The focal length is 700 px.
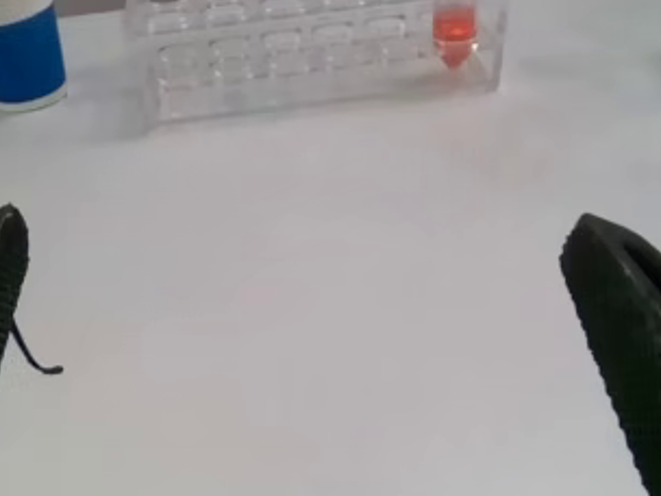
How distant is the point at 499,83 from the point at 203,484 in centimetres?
34.1

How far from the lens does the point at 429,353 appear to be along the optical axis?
304 mm

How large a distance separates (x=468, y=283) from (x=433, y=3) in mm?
203

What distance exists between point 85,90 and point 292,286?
27.5cm

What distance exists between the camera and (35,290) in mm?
341

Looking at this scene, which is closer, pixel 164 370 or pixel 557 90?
pixel 164 370

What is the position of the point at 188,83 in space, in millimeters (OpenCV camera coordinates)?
(-94, -107, 453)

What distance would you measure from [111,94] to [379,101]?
0.196m

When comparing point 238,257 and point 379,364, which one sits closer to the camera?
point 379,364

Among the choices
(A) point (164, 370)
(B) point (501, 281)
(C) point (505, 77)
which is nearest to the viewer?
(A) point (164, 370)

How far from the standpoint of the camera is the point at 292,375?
0.296 m

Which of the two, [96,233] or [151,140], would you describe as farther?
[151,140]

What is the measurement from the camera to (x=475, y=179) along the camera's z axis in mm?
404

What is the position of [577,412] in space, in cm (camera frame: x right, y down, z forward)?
(9.2, 6.2, 28.0)

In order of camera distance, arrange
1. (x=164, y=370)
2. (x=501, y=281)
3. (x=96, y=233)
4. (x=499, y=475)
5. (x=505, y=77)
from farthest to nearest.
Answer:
(x=505, y=77) → (x=96, y=233) → (x=501, y=281) → (x=164, y=370) → (x=499, y=475)

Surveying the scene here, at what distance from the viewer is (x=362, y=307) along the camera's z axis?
1.071 feet

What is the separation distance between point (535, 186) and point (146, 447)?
0.812ft

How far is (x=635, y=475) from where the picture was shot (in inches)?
10.19

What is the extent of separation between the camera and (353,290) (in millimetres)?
336

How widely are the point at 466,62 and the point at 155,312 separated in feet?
0.885

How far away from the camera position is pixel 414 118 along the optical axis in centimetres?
45.6

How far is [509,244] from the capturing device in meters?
0.359

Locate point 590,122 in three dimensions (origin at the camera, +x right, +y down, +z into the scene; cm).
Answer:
(15.2, -7.4, 44.5)
